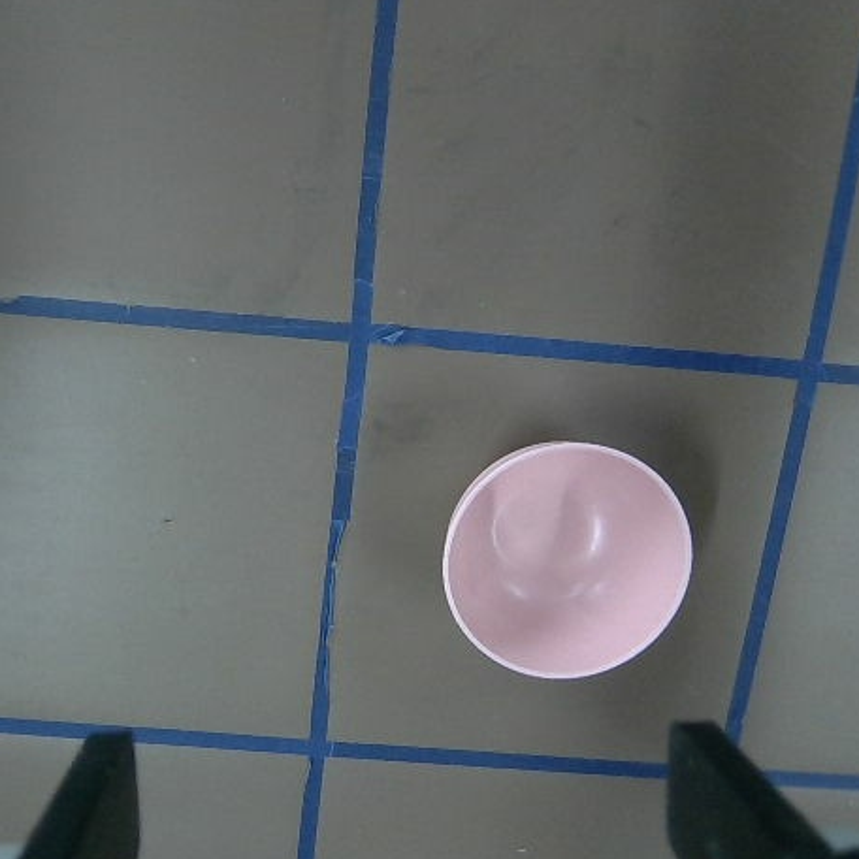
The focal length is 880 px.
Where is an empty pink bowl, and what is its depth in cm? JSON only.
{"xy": [567, 560], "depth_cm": 46.8}
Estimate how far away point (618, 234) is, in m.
0.436
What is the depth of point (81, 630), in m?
0.480
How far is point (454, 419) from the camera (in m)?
0.456
